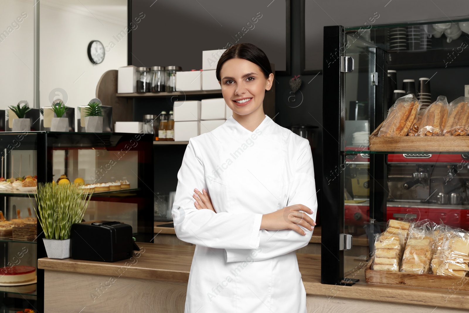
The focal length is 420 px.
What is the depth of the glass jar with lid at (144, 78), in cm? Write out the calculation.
Endpoints: (143, 66), (143, 92)
Physical size ≈ 20.8 cm
Size in pixels = 92 - 66 = 26 px
Depth = focal length * physical size / size in pixels = 420 * 20.8 / 26 = 336.0 cm
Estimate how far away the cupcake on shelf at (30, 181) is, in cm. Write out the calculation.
Endpoints: (22, 182), (36, 182)
Physical size ≈ 7.8 cm
Size in pixels = 36 - 22 = 14 px
Depth = focal length * physical size / size in pixels = 420 * 7.8 / 14 = 234.0 cm
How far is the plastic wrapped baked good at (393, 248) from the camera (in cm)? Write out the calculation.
Endpoints: (396, 220), (383, 270)
Physical size ≈ 17.7 cm
Size in pixels = sqrt((396 - 383)^2 + (270 - 220)^2) = 52 px
Depth = focal length * physical size / size in pixels = 420 * 17.7 / 52 = 143.0 cm
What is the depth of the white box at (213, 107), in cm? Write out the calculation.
Endpoints: (201, 109), (225, 109)
Physical size ≈ 17.7 cm
Size in pixels = 225 - 201 = 24 px
Depth = focal length * physical size / size in pixels = 420 * 17.7 / 24 = 309.8 cm
